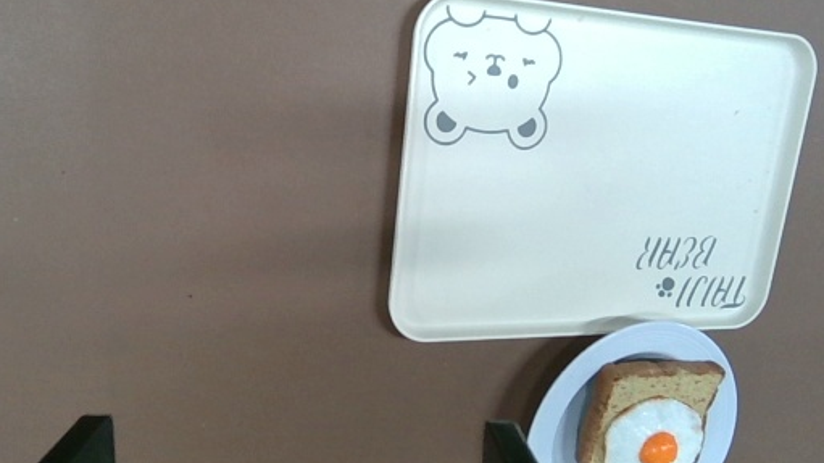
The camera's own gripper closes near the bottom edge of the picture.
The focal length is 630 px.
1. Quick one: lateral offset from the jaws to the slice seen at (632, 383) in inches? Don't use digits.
right by ten inches
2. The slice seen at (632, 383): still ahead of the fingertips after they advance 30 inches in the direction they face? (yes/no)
no
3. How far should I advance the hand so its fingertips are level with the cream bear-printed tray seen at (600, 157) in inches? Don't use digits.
fourteen inches
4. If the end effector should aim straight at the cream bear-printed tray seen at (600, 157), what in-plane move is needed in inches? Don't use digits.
right by nine inches and up by three inches
